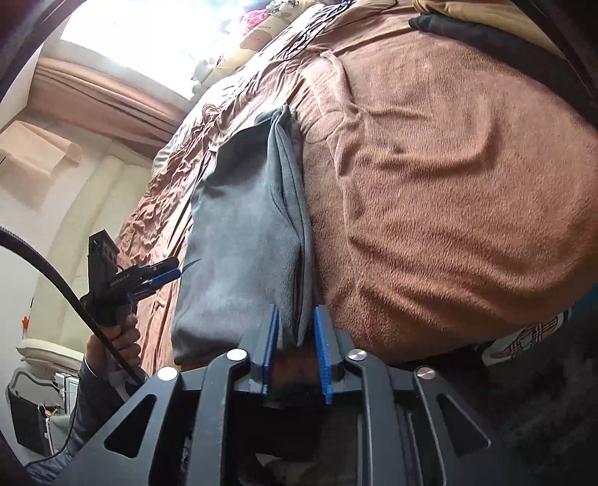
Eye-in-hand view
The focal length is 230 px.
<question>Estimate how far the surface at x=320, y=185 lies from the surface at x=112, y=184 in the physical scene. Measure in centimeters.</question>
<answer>about 193.3 cm</answer>
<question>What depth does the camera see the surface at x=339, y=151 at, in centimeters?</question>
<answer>about 25.1 cm</answer>
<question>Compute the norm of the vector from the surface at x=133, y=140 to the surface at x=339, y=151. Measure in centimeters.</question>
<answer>about 197.6 cm</answer>
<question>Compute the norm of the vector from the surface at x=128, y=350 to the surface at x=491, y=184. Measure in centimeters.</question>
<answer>about 42.3 cm</answer>
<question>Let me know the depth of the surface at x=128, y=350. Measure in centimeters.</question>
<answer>about 23.2 cm</answer>
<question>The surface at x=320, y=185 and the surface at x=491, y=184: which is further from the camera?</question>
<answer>the surface at x=320, y=185</answer>
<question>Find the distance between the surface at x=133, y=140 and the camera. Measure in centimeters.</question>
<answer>about 142.6 cm</answer>
